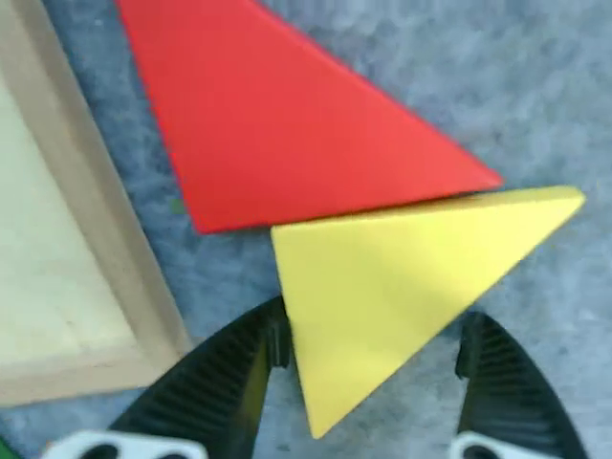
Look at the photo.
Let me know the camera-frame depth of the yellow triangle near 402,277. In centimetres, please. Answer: 9.8 centimetres.
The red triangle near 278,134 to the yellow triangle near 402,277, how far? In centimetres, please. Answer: 4.2 centimetres.
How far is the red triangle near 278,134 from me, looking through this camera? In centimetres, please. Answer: 8.8 centimetres.
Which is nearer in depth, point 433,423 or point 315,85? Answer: Point 315,85.
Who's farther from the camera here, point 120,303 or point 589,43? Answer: Point 120,303.
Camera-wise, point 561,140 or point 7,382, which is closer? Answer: Point 561,140.
